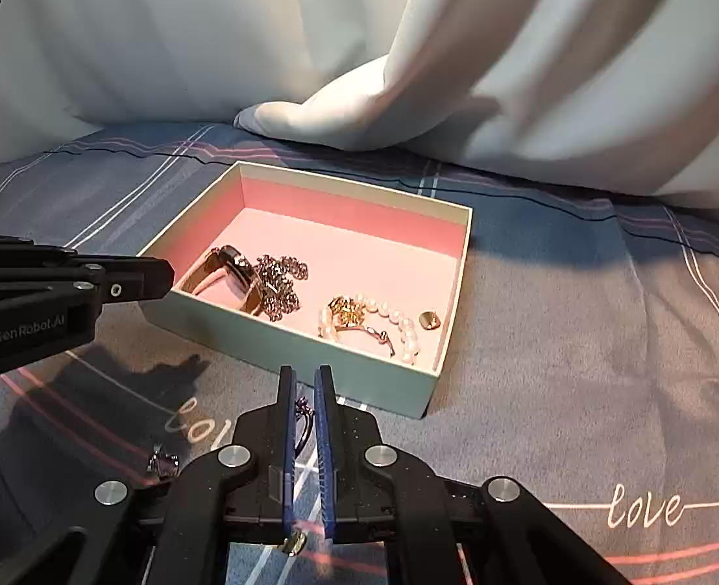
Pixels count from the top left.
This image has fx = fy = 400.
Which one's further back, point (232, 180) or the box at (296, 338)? Point (232, 180).
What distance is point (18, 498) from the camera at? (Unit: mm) 140mm.
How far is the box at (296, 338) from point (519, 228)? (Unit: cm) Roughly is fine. 24cm.
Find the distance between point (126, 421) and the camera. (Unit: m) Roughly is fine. 0.20m.
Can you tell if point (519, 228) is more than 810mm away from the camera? No.
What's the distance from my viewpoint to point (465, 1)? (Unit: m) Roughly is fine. 0.20m.
